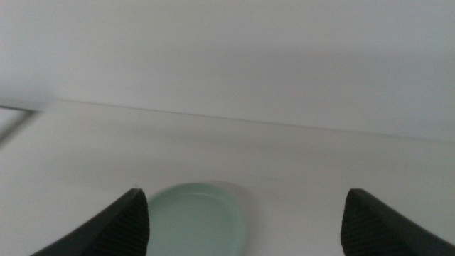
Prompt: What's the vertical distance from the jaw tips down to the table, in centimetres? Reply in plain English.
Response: The tool tip's height over the table is 35.0 centimeters.

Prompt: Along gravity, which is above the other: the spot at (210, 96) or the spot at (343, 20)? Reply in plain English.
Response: Of the spot at (210, 96) and the spot at (343, 20), the spot at (343, 20) is higher.

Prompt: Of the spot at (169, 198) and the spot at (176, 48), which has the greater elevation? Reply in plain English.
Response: Of the spot at (169, 198) and the spot at (176, 48), the spot at (176, 48) is higher.

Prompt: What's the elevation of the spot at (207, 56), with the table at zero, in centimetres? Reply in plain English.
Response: The spot at (207, 56) is 14.5 centimeters above the table.

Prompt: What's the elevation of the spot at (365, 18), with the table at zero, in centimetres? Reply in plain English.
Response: Relative to the table, the height of the spot at (365, 18) is 22.1 centimeters.

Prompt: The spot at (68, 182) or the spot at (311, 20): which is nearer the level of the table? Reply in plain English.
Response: The one that's lower is the spot at (68, 182).

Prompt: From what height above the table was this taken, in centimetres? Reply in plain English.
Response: The camera is 45.5 centimeters above the table.

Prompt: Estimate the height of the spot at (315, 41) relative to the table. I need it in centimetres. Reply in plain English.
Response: Relative to the table, the height of the spot at (315, 41) is 18.2 centimeters.

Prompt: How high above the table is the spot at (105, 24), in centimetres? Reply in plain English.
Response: Relative to the table, the height of the spot at (105, 24) is 19.7 centimeters.

